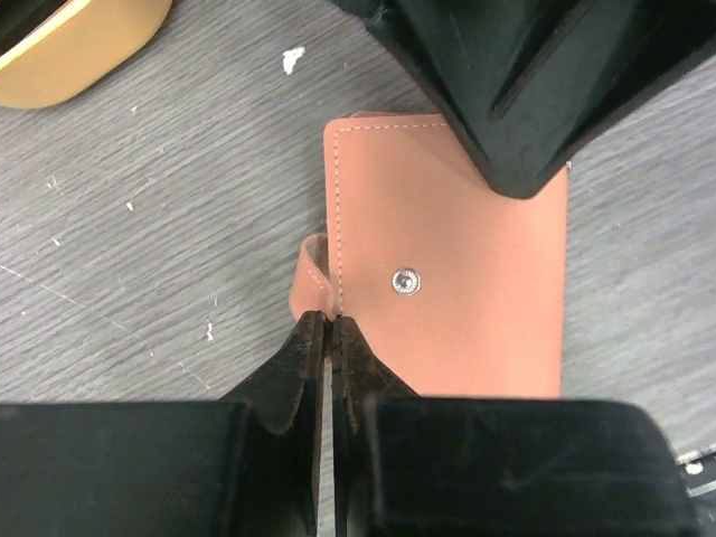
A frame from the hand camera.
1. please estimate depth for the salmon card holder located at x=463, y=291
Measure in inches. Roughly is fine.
~6 in.
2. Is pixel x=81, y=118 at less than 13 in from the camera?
Yep.
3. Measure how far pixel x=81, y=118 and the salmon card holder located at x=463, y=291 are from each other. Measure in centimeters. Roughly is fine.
~16 cm.
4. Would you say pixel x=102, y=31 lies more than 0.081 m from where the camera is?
Yep.
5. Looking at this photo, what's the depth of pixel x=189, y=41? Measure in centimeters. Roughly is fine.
~18 cm.
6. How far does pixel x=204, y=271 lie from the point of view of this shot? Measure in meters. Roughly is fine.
~0.18 m.
